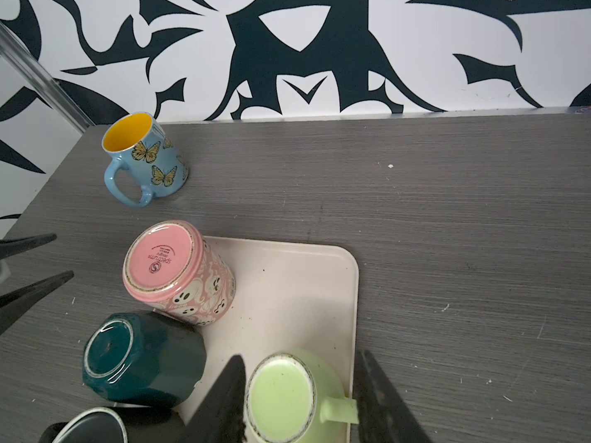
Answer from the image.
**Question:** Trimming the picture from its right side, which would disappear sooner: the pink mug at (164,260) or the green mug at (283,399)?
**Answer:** the green mug

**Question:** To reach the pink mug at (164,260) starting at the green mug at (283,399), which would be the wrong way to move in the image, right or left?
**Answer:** right

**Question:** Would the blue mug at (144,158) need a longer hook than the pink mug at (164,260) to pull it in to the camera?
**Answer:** yes

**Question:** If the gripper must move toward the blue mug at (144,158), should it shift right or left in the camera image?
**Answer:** left

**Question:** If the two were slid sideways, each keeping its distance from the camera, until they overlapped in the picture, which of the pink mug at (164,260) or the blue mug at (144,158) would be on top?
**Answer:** the pink mug

